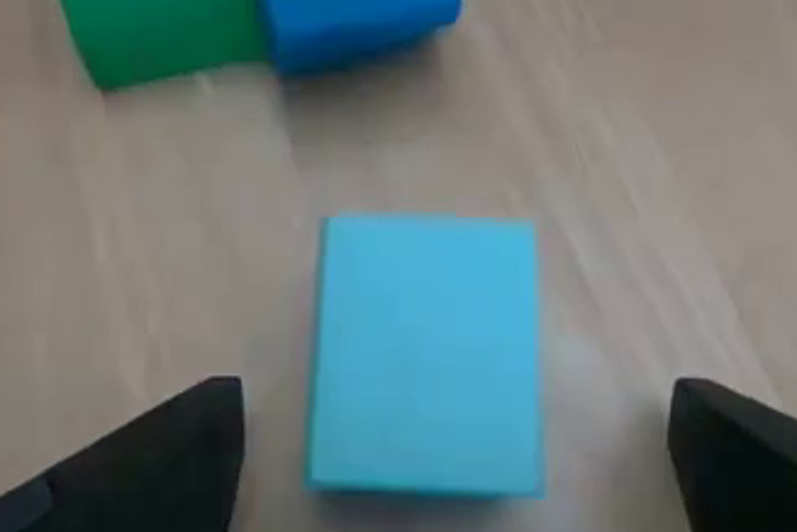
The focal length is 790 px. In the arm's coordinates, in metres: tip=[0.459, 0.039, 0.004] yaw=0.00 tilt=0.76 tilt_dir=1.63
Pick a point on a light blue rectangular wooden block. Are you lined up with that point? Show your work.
Light blue rectangular wooden block: pixel (427, 355)
Where the gripper would land, going straight down: (460, 404)
Gap right in the image: about -0.005 m
Gap up in the image: about 0.004 m
Image right, in the arm's axes = (cos(yaw), sin(yaw)) = (cos(0.00), sin(0.00)) = (1.000, 0.000)
Image up, in the arm's axes = (-sin(yaw), cos(yaw)) = (0.000, 1.000)
Move = gap right * image right + gap up * image up = -0.005 * (1.000, 0.000) + 0.004 * (0.000, 1.000) = (-0.005, 0.004) m
Target = tip + move = (0.459, 0.039) + (-0.005, 0.004) = (0.454, 0.043) m
Distance to move = sqrt((-0.005)^2 + 0.004^2) = 0.006 m
Lined up (within 0.02 m)? 0.006 < 0.02, so yes
